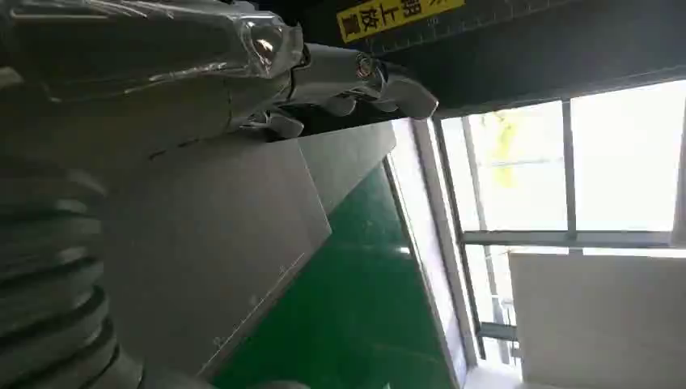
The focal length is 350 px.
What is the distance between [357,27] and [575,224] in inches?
87.01

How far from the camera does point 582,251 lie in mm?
2008

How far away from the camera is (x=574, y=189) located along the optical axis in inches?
75.36

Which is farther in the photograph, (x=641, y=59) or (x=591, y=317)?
(x=591, y=317)

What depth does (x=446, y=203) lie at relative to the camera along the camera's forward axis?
98.25 inches

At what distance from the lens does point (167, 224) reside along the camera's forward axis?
0.26m

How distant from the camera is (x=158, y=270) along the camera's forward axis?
0.25 m

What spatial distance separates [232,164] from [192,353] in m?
0.16

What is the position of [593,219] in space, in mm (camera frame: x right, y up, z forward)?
(1394, -130, 1957)

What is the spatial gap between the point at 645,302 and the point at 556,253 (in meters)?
0.49

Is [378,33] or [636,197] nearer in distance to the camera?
[378,33]

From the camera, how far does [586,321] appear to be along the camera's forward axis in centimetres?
208.3

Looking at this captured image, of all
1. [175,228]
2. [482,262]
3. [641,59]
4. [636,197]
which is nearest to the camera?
[641,59]

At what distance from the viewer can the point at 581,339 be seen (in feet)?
7.02

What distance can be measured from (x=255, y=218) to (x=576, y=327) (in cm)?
246.2

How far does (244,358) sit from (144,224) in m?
0.17

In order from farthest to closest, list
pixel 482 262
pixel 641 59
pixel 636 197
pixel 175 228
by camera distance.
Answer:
pixel 482 262 > pixel 636 197 > pixel 175 228 > pixel 641 59

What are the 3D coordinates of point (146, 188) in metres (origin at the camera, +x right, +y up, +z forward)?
(-0.144, 0.006, 0.245)

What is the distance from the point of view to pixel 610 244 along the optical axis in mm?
1920

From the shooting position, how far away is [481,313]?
2.80 meters

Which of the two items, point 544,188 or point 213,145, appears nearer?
point 213,145

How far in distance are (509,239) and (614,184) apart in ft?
2.29

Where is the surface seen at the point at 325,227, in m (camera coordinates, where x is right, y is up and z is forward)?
(-0.031, -0.040, 0.457)
